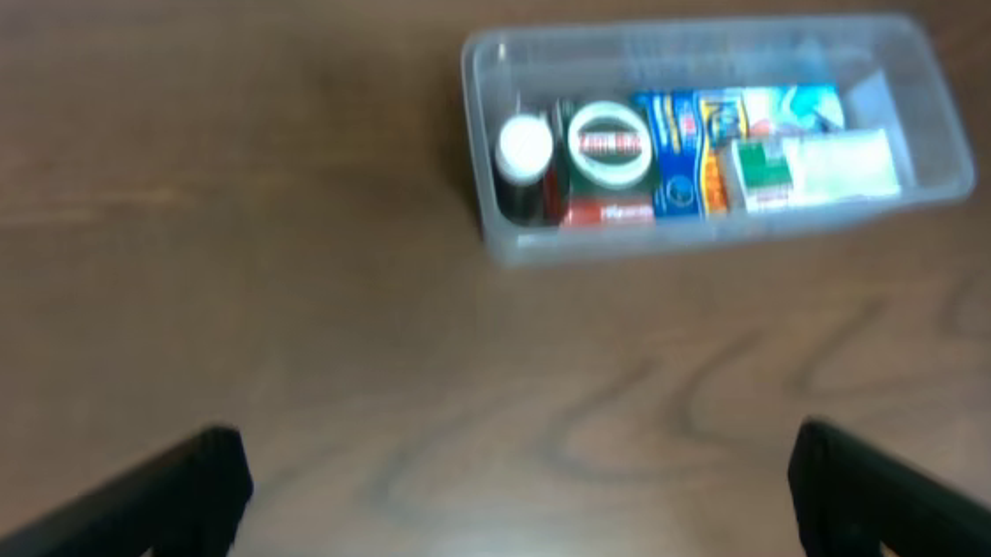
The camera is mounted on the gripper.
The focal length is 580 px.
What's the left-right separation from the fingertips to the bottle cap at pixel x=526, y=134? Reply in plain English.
It's 1.2 centimetres right.
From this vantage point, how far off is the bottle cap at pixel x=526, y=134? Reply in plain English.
The depth is 30.3 centimetres.
